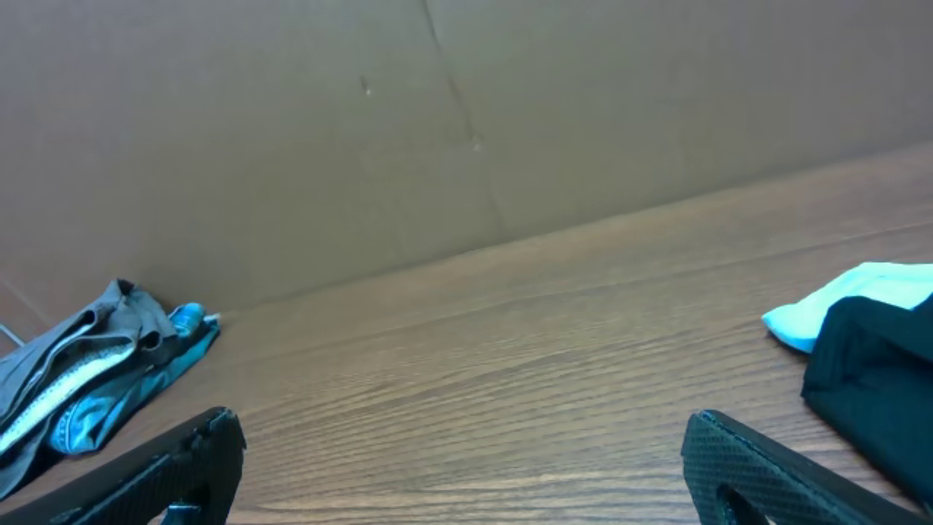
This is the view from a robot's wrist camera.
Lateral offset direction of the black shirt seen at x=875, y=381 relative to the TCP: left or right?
right
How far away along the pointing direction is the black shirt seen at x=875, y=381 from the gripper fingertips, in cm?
14.2
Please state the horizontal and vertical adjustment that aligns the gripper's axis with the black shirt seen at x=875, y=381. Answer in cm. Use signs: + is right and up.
23.2, -10.1
